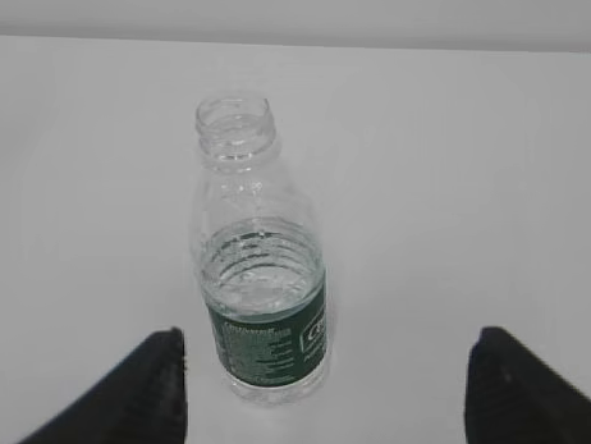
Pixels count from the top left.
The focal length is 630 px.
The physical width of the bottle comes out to 5.4 centimeters.
